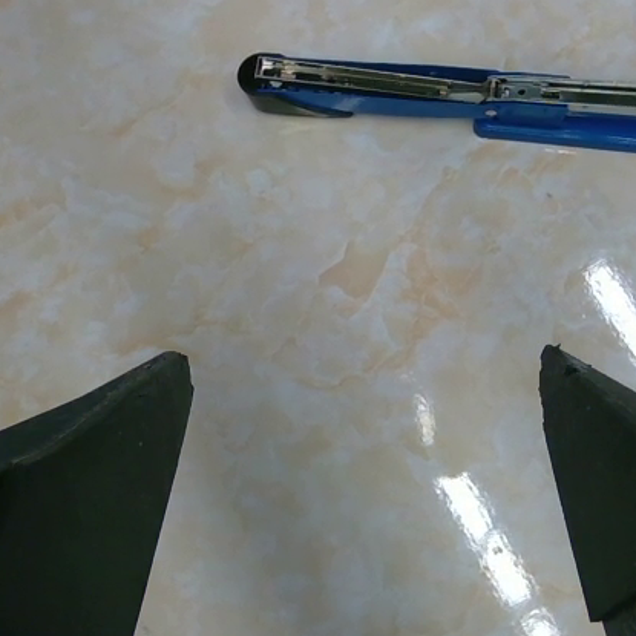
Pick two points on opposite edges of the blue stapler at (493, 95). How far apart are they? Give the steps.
True size ≈ 3.6 cm
Edge pixels: (491, 136), (495, 70)
Apparent size = √((495 − 491)² + (136 − 70)²) = 66 px
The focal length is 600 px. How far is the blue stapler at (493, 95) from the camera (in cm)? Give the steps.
Distance from the camera = focal length × true size ÷ apparent size = 600 × 3.6 ÷ 66 = 32.7 cm
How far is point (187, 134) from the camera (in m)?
0.363
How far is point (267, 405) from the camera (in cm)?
33.0
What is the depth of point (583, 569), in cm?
11.8
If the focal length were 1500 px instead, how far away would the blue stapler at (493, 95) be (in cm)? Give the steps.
Distance from the camera = focal length × true size ÷ apparent size = 1500 × 3.6 ÷ 66 = 81.8 cm
